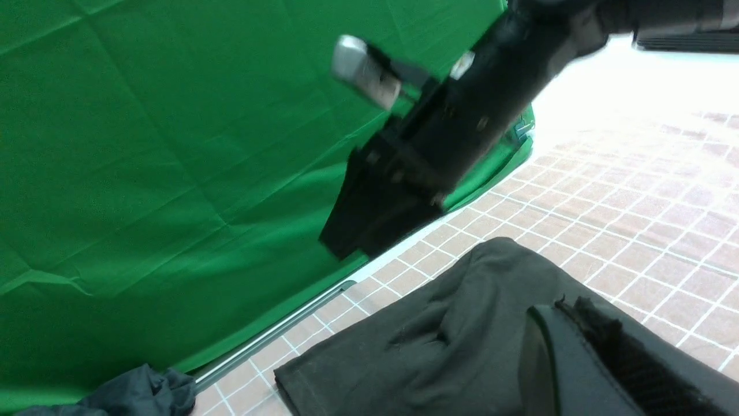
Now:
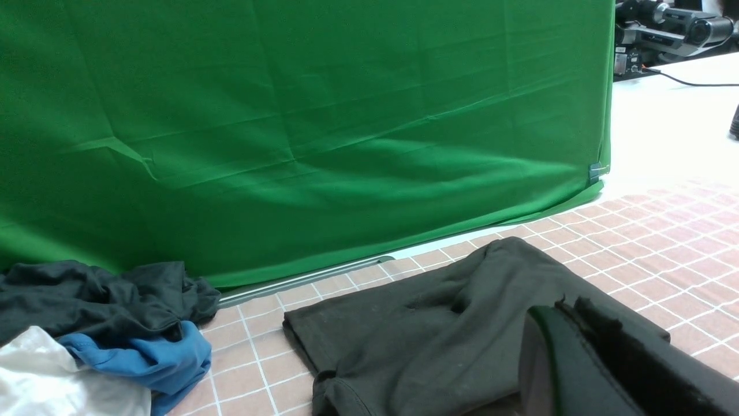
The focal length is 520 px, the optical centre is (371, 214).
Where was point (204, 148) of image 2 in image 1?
[128, 246]
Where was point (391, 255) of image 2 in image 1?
[351, 279]
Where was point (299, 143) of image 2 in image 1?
[226, 206]
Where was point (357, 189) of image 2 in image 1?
[299, 229]
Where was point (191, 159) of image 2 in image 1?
[119, 261]
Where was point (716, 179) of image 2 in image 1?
[636, 102]
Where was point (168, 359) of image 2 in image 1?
out of view
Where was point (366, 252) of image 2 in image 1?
[326, 284]
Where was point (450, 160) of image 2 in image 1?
hidden
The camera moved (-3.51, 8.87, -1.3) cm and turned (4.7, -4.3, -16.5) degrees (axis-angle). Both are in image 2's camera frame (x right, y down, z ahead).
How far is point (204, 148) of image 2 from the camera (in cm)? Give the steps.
Same point in image 1: (128, 246)
Lens distortion: small
Corrected for the turn = (128, 246) rotated by (-4.7, 4.3, 16.5) degrees = (168, 224)
Disparity in y = 224 - 148 = 76 px
Pixels from centre = 224 - 214 = 10 px
Depth = (focal length × move down - pixels from centre × move ahead) / disparity = (520 × 8.87 - 10 × (-1.3)) / 76 = (4612.4 - (-13)) / 76 = 4625.4 / 76 = 60.9 cm
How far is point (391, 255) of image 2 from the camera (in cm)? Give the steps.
Same point in image 1: (351, 279)
Lens distortion: small
Corrected for the turn = (351, 279) rotated by (-4.7, 4.3, 16.5) degrees = (366, 319)
Disparity in y = 319 - 255 = 64 px
Pixels from centre = 319 - 214 = 105 px
Depth = (focal length × move down - pixels from centre × move ahead) / disparity = (520 × 8.87 - 105 × (-1.3)) / 64 = (4612.4 - (-136.5)) / 64 = 4748.9 / 64 = 74.2 cm
